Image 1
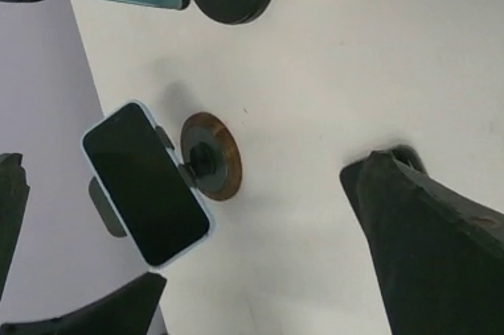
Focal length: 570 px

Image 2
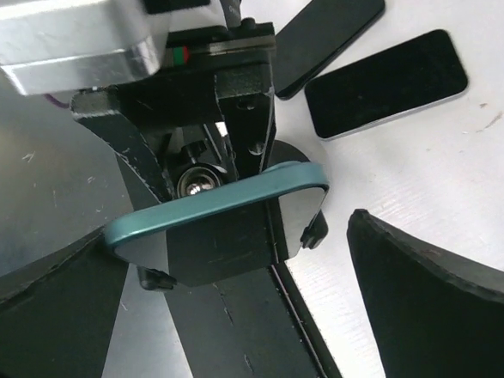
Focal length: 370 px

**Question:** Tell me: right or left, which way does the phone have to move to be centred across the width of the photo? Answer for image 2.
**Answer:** left

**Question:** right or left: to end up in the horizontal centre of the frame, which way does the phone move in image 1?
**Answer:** right

